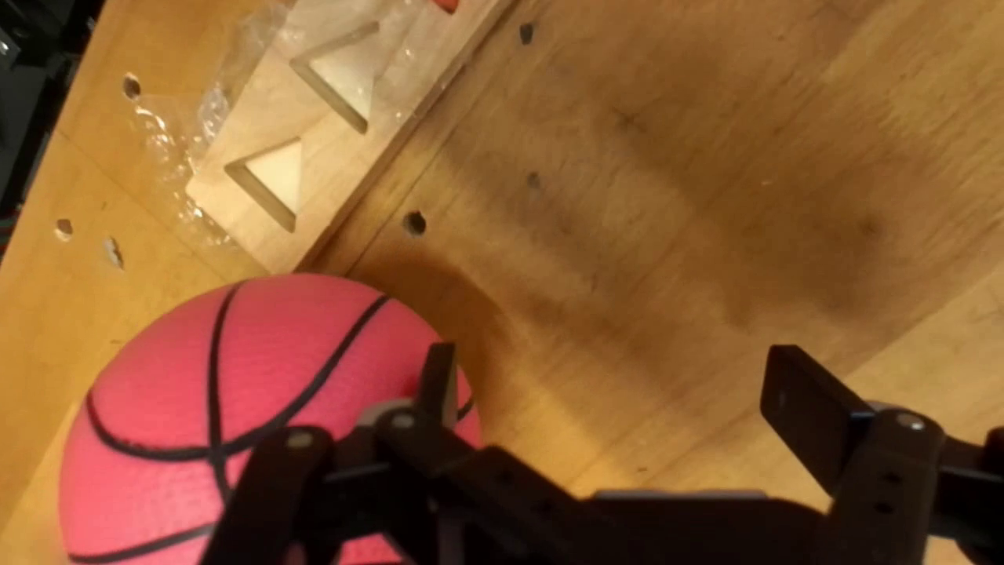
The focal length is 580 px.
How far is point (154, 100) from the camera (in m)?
0.23
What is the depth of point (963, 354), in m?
0.18
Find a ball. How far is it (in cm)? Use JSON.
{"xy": [267, 352], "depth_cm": 15.3}
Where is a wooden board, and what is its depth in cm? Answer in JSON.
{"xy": [314, 150], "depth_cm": 20.0}
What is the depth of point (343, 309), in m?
0.17
